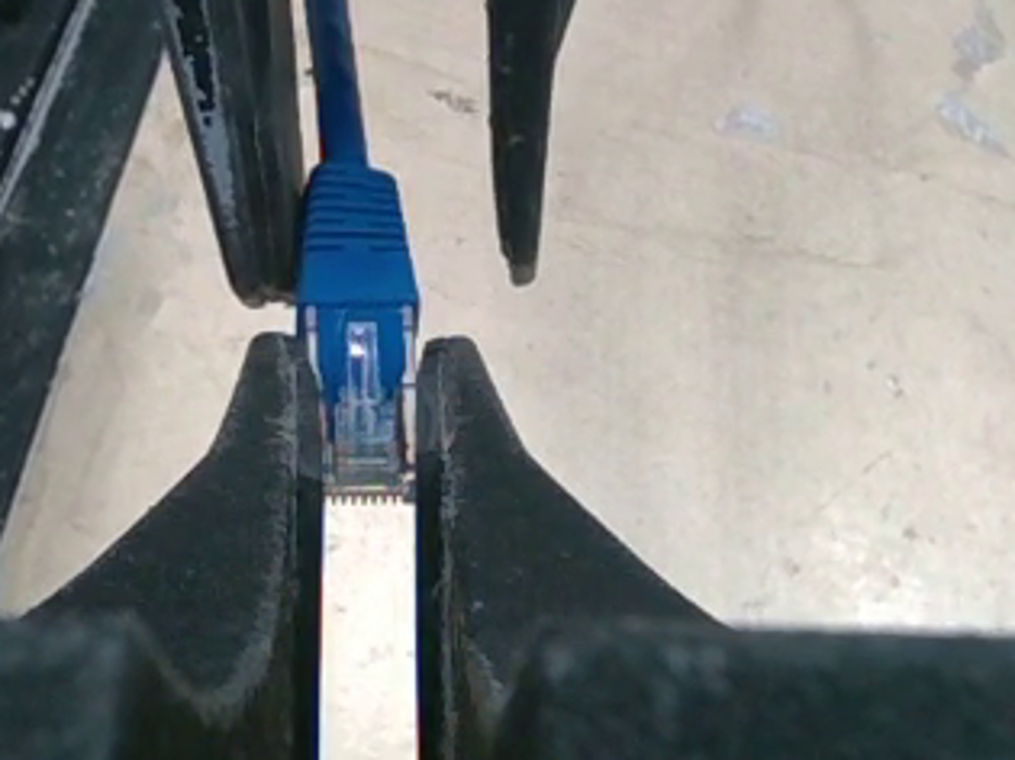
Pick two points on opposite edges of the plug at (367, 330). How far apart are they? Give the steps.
Actual span: about 1.2 cm
Edges: (301, 330), (414, 330)
Apparent span = 414 - 301 = 113 px
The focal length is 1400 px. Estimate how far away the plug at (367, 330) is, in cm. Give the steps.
Depth = focal length * actual span / apparent span = 1400 * 1.2 / 113 = 14.9 cm
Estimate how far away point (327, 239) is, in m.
0.16
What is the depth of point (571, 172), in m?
0.41
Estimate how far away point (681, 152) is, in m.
0.42
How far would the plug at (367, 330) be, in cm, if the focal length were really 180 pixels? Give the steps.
Depth = focal length * actual span / apparent span = 180 * 1.2 / 113 = 1.9 cm
